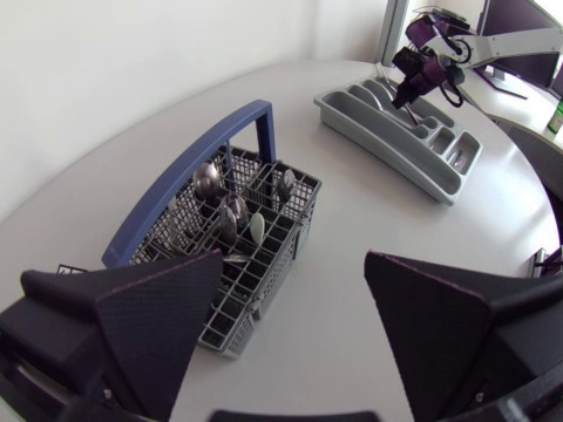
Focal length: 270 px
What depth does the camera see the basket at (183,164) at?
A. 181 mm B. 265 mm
A
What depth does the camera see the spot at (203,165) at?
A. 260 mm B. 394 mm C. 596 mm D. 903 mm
A
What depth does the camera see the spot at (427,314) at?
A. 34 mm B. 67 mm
B
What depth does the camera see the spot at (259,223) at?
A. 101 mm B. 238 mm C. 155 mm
B
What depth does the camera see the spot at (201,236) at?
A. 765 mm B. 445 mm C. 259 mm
C
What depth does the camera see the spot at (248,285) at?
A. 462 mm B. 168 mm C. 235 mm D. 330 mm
C
